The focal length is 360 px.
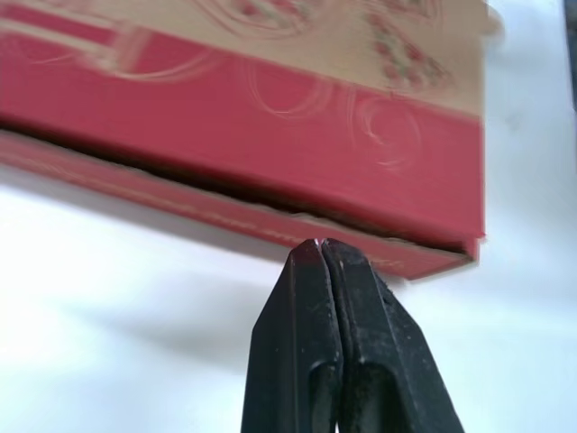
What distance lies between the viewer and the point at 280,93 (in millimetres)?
130

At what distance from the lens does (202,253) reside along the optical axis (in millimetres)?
162

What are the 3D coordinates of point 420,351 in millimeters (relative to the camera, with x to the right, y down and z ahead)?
(22, 23, 60)

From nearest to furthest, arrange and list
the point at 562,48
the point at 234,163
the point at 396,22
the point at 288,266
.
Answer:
the point at 288,266
the point at 234,163
the point at 396,22
the point at 562,48

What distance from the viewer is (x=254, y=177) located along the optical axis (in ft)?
0.377

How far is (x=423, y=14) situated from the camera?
16.2 centimetres

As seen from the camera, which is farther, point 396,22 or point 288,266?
point 396,22

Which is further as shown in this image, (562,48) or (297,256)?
(562,48)

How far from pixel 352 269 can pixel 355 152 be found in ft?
0.203

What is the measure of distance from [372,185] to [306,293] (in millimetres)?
63

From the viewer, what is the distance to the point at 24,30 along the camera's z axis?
0.413ft

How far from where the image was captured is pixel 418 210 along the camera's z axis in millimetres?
120

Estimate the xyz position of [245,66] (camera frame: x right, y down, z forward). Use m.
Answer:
(-0.016, -0.056, 0.133)

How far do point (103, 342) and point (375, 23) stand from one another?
0.174 meters

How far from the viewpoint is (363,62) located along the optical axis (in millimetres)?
143

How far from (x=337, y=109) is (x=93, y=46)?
0.298 feet

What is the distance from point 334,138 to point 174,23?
0.077 metres

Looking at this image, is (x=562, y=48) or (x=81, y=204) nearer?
(x=81, y=204)

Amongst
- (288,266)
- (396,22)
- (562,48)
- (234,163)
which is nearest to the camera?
(288,266)

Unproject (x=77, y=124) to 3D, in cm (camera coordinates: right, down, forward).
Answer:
(-6.9, -3.0, 11.5)

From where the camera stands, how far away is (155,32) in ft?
0.436

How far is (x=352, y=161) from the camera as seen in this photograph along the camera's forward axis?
12.3cm

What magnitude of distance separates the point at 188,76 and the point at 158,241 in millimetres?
73
